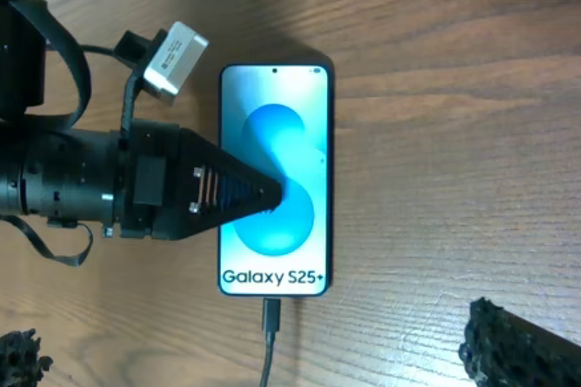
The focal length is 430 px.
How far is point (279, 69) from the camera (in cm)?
29.6
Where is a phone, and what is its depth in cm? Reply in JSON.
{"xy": [277, 97], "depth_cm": 29.6}
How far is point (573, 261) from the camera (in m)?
0.208
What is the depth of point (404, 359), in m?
0.262
